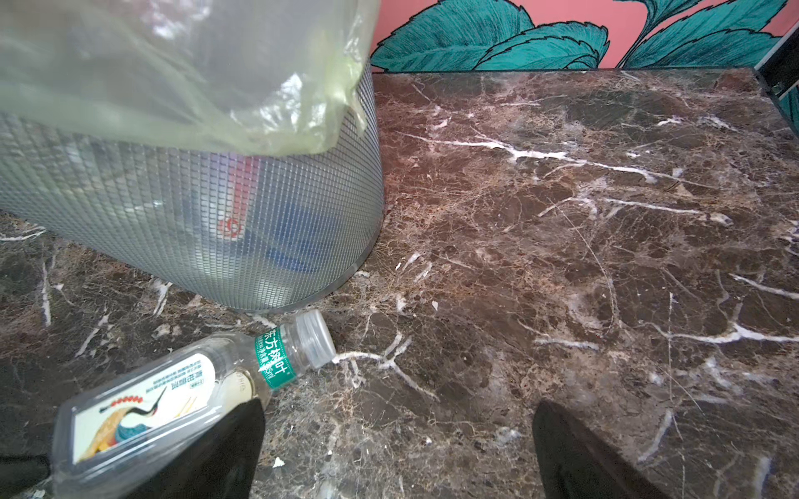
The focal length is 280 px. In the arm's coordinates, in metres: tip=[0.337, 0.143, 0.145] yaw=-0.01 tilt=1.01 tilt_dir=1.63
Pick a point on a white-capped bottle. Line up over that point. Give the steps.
White-capped bottle: pixel (126, 425)
Going straight down, the gripper lands at: (414, 428)
Offset right in the picture ≈ -0.167 m
Offset up in the picture ≈ 0.002 m
Picture right, in the arm's axes = (cos(yaw), sin(yaw)) = (cos(-0.01), sin(-0.01)) = (1.000, -0.010)
Picture up, in the arm's axes = (-sin(yaw), cos(yaw)) = (0.010, 1.000)
Move = offset right × picture right + offset up × picture up = -0.167 × (1.000, -0.010) + 0.002 × (0.010, 1.000) = (-0.167, 0.004) m
New position = tip + move = (0.337, 0.143) + (-0.167, 0.004) = (0.170, 0.147) m
Length of the move = √((-0.167)² + 0.004²) = 0.167 m
Already lined up (within 0.02 m)? 0.167 ≥ 0.02, so no
